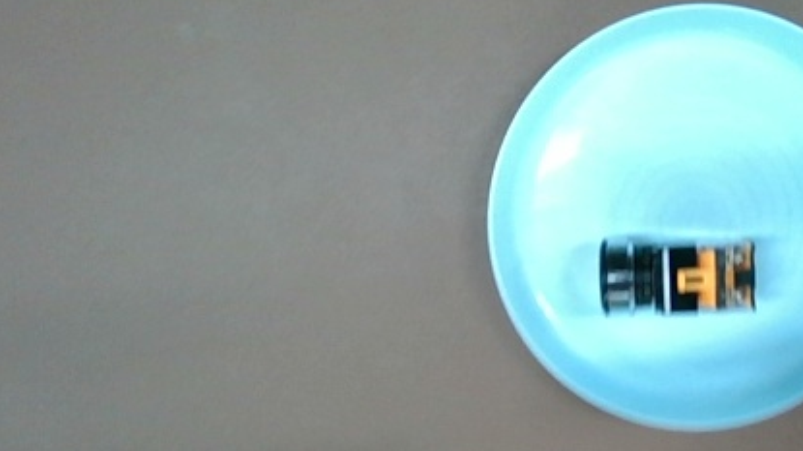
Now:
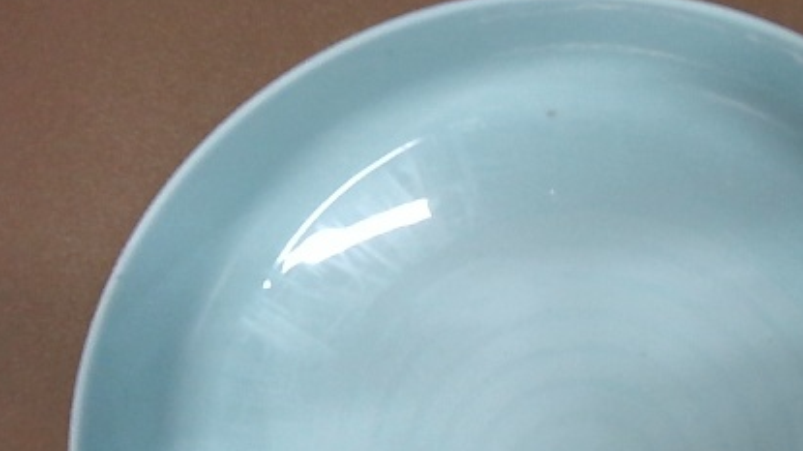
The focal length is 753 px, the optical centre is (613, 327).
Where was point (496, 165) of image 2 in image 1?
[664, 73]
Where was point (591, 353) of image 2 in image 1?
[698, 157]
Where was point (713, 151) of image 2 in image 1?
[754, 69]
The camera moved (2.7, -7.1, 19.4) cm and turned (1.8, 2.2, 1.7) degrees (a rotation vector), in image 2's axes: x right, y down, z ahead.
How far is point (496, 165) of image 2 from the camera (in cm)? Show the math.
Match in image 1: (664, 73)
Lens distortion: small
With the camera's turn undone = (664, 73) rotated by (-1.8, -2.2, -1.7) degrees = (628, 99)
Shift in x = 628 - 496 = 132 px
Pixels from centre = 628 - 613 = 15 px
Depth = (focal length * move right - pixels from centre * move ahead) / shift = (753 * 2.7 - 15 * 19.4) / 132 = (2033.1 - 291) / 132 = 1742.1 / 132 = 13.2 cm
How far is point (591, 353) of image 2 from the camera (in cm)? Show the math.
Match in image 1: (698, 157)
Lens distortion: small
With the camera's turn undone = (698, 157) rotated by (-1.8, -2.2, -1.7) degrees = (664, 180)
Shift in y = 180 - 353 = -173 px
Pixels from centre = 180 - 327 = -147 px
Depth = (focal length * move down - pixels from centre * move ahead) / shift = (753 * (-7.1) - (-147) * 19.4) / (-173) = (-5346.3 - (-2851.8)) / (-173) = -2494.5 / (-173) = 14.4 cm
